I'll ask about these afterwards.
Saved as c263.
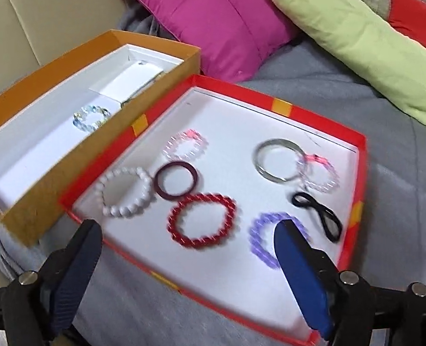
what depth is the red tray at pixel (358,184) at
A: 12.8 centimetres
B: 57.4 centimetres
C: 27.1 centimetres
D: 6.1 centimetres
C
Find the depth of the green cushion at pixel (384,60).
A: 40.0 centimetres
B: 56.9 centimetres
A
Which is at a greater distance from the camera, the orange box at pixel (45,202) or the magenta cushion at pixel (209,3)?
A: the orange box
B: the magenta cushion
B
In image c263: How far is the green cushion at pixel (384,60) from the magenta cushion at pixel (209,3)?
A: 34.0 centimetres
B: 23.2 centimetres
A
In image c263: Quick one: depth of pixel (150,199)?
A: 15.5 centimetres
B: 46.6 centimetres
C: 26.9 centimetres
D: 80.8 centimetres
C
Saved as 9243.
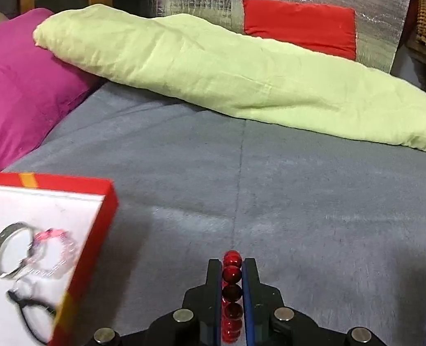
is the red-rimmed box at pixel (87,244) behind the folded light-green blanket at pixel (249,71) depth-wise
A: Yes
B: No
B
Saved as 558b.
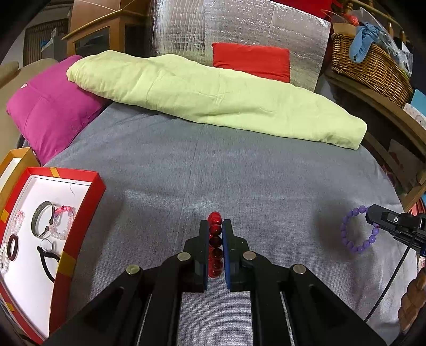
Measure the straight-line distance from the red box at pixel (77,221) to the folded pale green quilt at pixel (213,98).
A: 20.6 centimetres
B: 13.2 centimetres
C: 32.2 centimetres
C
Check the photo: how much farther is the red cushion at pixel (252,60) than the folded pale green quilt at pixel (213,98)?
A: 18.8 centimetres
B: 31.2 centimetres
B
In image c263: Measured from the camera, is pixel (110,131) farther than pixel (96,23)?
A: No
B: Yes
A
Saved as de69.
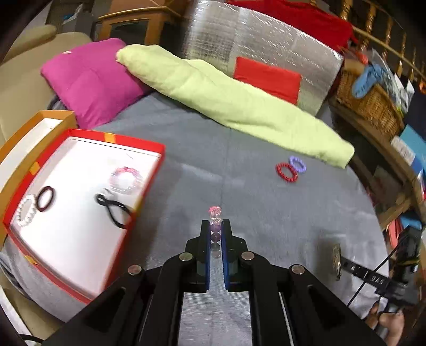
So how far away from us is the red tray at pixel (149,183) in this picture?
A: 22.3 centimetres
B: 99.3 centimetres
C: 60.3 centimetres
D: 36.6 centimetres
A
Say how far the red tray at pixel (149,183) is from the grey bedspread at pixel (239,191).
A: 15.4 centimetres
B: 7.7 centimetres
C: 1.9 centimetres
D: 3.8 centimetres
A
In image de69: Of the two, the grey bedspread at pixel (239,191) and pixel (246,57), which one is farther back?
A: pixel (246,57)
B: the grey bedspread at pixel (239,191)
A
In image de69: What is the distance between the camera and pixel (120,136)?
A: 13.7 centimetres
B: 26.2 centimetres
B
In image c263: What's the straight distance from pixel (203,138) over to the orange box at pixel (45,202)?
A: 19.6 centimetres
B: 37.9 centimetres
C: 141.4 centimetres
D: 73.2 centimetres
A
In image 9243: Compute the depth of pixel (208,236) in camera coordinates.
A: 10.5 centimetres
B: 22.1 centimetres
B
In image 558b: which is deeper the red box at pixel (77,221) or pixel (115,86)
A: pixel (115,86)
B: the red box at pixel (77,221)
A
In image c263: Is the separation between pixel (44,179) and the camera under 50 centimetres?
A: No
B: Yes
B
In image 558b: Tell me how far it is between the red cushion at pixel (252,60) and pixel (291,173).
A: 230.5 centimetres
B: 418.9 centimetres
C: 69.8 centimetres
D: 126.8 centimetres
C
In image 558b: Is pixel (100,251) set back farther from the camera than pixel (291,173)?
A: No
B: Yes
A
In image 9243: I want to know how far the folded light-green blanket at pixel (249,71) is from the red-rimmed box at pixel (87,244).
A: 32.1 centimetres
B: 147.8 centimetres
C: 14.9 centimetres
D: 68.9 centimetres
A
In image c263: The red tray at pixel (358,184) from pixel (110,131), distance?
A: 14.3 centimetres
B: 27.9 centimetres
B
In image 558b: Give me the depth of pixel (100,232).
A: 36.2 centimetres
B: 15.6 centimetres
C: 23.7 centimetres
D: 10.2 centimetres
B
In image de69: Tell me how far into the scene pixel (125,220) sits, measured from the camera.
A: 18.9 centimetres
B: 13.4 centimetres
A
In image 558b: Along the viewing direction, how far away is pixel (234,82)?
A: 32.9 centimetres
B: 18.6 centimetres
A
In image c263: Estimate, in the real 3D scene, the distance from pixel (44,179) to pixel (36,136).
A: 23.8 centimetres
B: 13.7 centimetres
B
